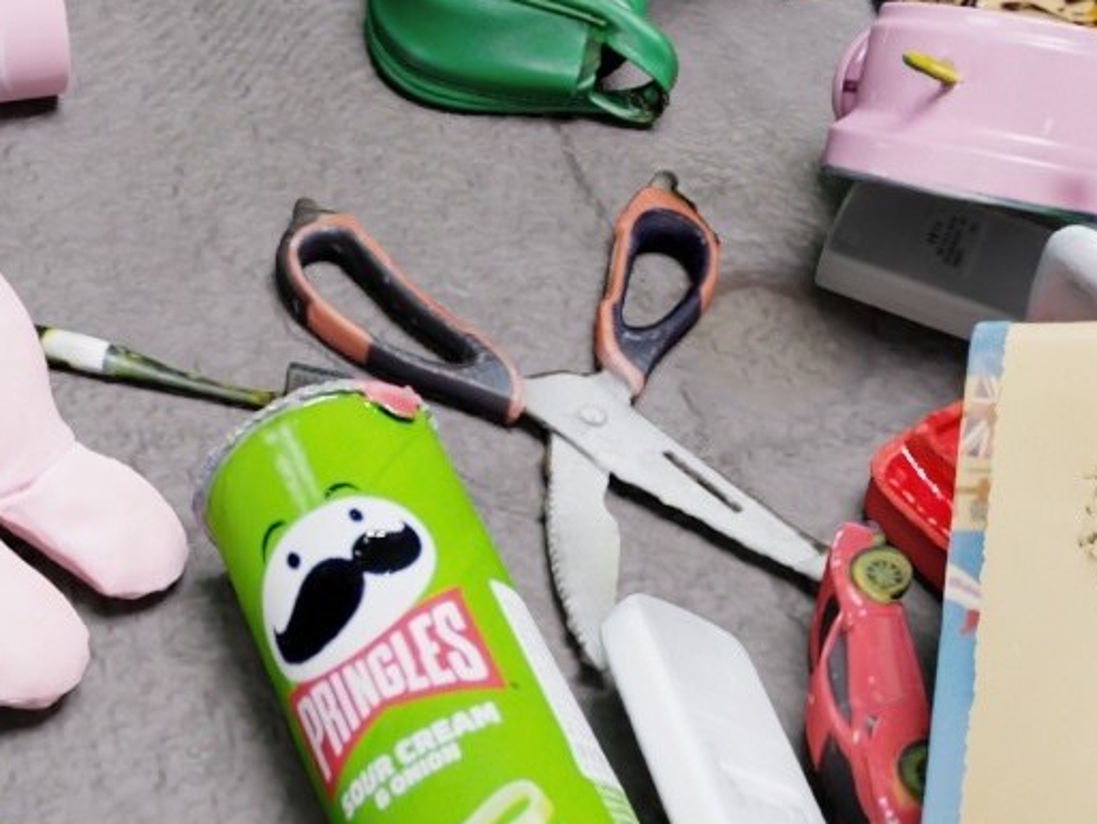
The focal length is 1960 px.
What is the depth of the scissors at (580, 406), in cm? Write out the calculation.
Edges: (299, 201), (820, 570)
Real size parallel to the image plane ≈ 20.1 cm
Size in the image = √((820 - 299)² + (570 - 201)²) = 638 px
Depth = focal length · real size / size in the image = 1960 · 20.1 / 638 = 61.7 cm
